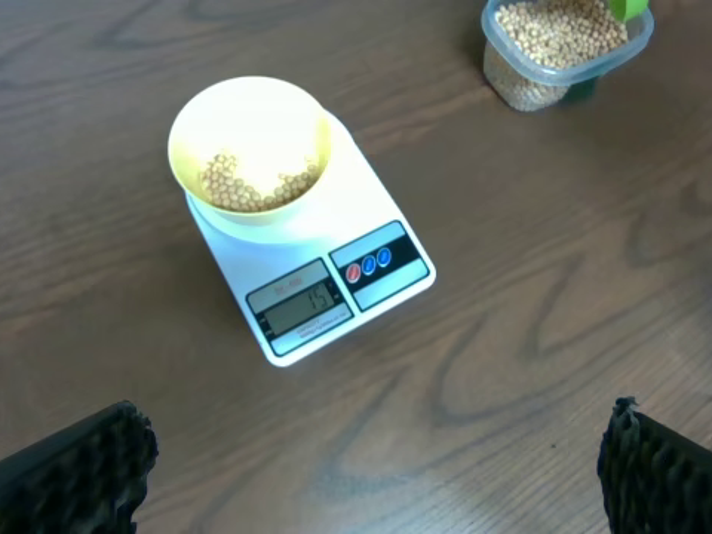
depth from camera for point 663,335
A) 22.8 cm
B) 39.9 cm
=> B
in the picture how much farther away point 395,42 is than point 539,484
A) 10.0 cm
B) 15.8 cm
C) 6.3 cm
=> B
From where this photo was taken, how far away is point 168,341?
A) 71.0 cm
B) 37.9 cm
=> B
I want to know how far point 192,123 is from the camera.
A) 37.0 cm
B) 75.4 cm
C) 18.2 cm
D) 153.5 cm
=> A
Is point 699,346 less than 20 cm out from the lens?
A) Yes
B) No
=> B
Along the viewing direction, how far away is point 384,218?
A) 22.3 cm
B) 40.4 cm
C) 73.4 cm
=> B
